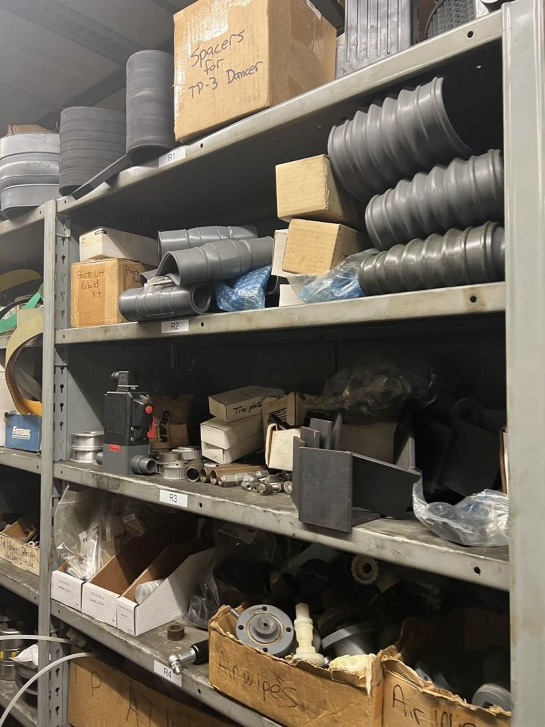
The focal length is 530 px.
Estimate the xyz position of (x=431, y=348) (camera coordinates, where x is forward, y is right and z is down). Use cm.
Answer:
(138, 41, -4)

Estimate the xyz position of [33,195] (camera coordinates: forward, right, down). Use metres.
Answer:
(1.60, -0.72, -0.51)

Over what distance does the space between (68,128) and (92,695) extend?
1.52m

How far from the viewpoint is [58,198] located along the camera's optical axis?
5.27 feet

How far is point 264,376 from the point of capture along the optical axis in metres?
1.71

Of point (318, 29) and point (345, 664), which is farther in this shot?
point (318, 29)

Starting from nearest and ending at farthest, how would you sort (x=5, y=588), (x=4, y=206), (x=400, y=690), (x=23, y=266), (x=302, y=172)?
(x=400, y=690) < (x=302, y=172) < (x=4, y=206) < (x=5, y=588) < (x=23, y=266)

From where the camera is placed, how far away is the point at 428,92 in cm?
82

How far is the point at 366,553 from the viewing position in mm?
835

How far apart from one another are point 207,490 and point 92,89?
5.18 ft

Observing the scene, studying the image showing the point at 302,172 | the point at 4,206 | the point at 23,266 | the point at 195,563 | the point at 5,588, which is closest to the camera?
the point at 302,172

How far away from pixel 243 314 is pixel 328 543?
461 millimetres

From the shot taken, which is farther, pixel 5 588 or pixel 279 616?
pixel 5 588

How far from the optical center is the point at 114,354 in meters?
1.73

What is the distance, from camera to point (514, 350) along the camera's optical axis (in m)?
0.70

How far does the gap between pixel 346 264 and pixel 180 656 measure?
35.0 inches

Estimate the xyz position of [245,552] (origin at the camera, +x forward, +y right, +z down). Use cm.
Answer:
(139, -7, 50)

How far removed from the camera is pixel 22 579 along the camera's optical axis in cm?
163

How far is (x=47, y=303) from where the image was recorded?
153 centimetres

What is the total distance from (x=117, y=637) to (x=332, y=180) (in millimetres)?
1143

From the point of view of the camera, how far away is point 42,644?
150 centimetres

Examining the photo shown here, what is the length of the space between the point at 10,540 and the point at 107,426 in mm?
757
